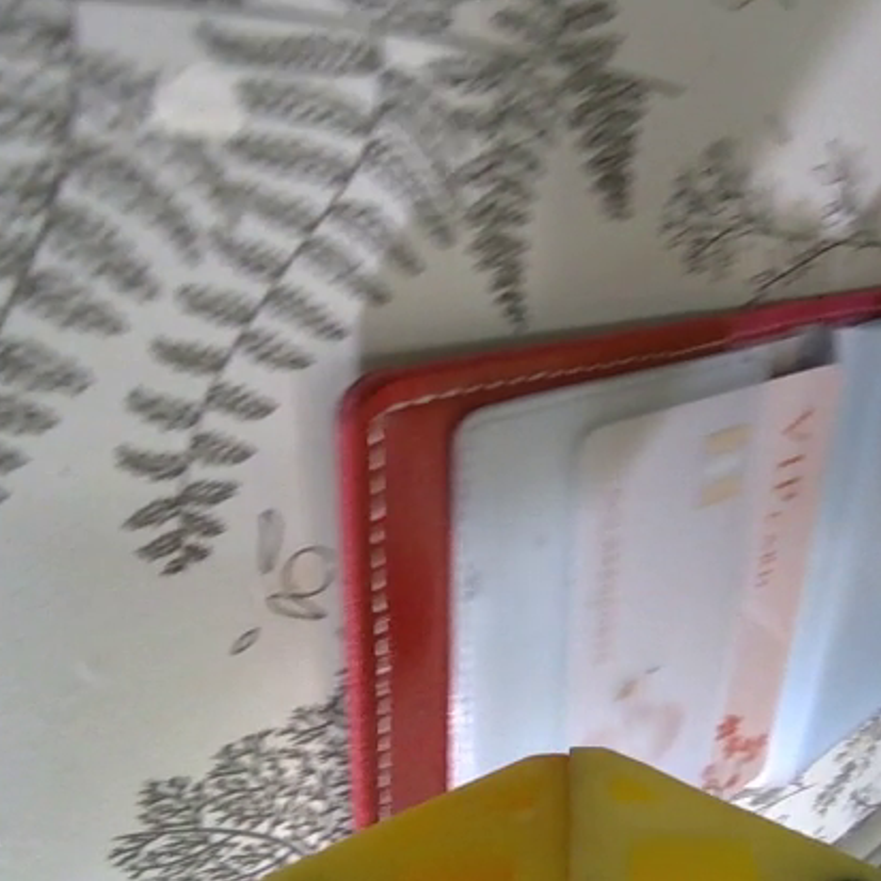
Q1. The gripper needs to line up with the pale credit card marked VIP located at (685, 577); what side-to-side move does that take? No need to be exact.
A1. Should be 2 cm right.

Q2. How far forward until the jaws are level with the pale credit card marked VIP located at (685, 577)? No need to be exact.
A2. Something like 4 cm.

